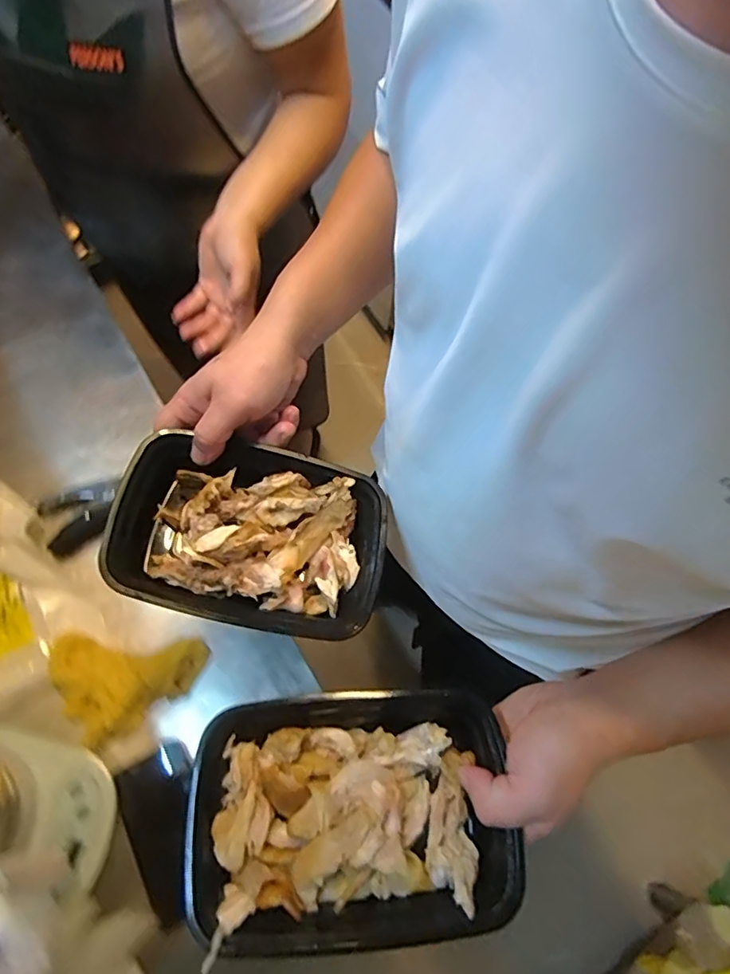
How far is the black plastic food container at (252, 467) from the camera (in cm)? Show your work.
Edges: (112, 505), (383, 565)
Physical size ~ 22.5 cm
Size in pixels = sqrt((383 - 112)**2 + (565 - 505)**2) = 278 px
Focal length ~ 540 px
Distance = focal length * physical size / size in pixels = 540 * 22.5 / 278 = 43.7 cm
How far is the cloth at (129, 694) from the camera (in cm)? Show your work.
Edges: (48, 662), (207, 662)
Physical size ~ 17.7 cm
Size in pixels = 207 - 48 = 159 px
Distance = focal length * physical size / size in pixels = 540 * 17.7 / 159 = 60.1 cm
